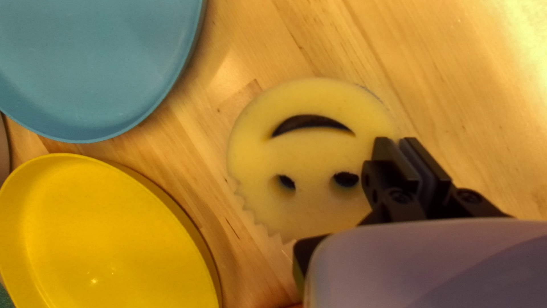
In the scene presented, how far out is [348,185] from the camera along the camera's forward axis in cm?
17.1

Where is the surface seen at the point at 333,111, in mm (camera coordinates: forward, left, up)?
(153, -31, 25)

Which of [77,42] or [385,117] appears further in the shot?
[77,42]

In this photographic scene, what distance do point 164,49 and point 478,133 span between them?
211 mm

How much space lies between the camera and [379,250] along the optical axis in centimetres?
7.2

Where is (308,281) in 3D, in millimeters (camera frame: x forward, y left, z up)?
(80, -9, -32)

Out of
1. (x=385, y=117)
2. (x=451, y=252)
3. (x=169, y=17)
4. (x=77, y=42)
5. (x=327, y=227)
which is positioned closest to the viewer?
(x=451, y=252)

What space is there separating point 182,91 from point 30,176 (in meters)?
0.179

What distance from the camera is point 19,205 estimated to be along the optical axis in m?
0.300

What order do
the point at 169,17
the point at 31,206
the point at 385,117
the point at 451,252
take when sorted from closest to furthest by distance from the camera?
the point at 451,252 < the point at 385,117 < the point at 169,17 < the point at 31,206

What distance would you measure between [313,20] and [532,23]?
4.44 inches

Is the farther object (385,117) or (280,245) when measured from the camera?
(280,245)

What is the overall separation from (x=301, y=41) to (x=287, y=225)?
11.4cm

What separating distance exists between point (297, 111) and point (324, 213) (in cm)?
6.1

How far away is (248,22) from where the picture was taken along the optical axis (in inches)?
7.79

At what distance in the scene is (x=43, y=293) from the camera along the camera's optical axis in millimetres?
333

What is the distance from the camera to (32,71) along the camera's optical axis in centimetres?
26.0

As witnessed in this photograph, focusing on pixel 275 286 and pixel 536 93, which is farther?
pixel 275 286

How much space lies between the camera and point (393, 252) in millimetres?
71

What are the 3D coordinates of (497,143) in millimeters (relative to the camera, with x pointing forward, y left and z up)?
(174, -128, 9)

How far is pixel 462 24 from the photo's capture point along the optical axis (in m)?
0.164

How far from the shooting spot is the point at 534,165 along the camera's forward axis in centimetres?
17.1
